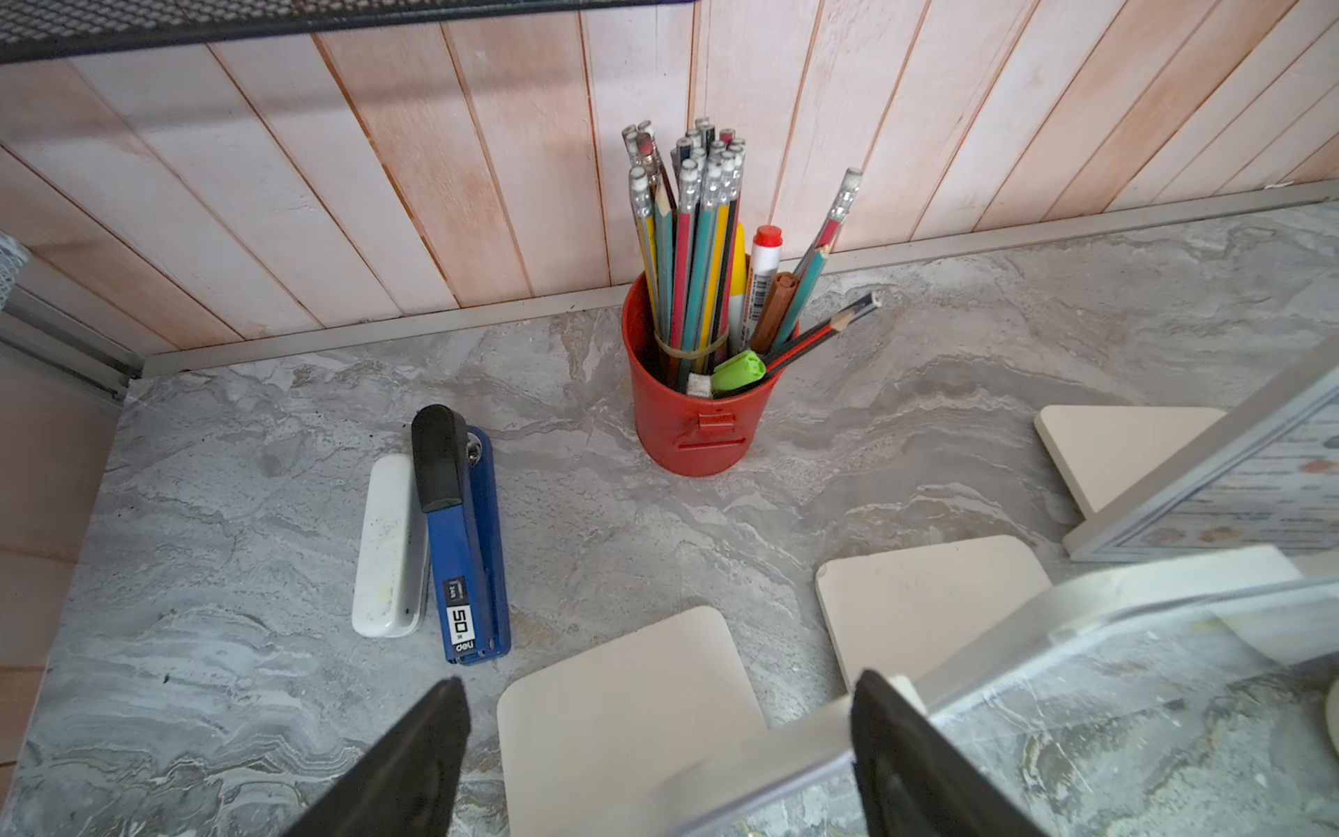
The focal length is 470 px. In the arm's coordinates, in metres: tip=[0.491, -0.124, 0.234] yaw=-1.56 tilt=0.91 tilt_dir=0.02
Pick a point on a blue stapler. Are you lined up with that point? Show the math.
Blue stapler: pixel (464, 536)
Going straight down, the gripper lands at: (660, 674)
Gap right in the image ~ -0.115 m
Gap up in the image ~ 0.068 m
Image right, in the arm's axes = (cos(yaw), sin(yaw)) = (cos(-1.56), sin(-1.56)) = (0.011, -1.000)
Image up, in the arm's axes = (-sin(yaw), cos(yaw)) = (1.000, 0.011)
Move = gap right * image right + gap up * image up = -0.115 * (0.011, -1.000) + 0.068 * (1.000, 0.011) = (0.067, 0.116) m
Goal = tip + move = (0.491, -0.124) + (0.067, 0.116) = (0.558, -0.008) m
Distance to move = sqrt(0.067**2 + 0.116**2) = 0.134 m
Lined up (within 0.02 m)? 0.134 >= 0.02, so no
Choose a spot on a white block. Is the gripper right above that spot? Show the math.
White block: pixel (391, 544)
Going straight down, the gripper lands at: (660, 674)
Gap right in the image ~ -0.161 m
Gap up in the image ~ 0.066 m
Image right, in the arm's axes = (cos(yaw), sin(yaw)) = (cos(-1.56), sin(-1.56)) = (0.011, -1.000)
Image up, in the arm's axes = (-sin(yaw), cos(yaw)) = (1.000, 0.011)
Move = gap right * image right + gap up * image up = -0.161 * (0.011, -1.000) + 0.066 * (1.000, 0.011) = (0.064, 0.162) m
Goal = tip + move = (0.491, -0.124) + (0.064, 0.162) = (0.555, 0.038) m
Distance to move = sqrt(0.064**2 + 0.162**2) = 0.174 m
Lined up (within 0.02 m)? 0.174 >= 0.02, so no
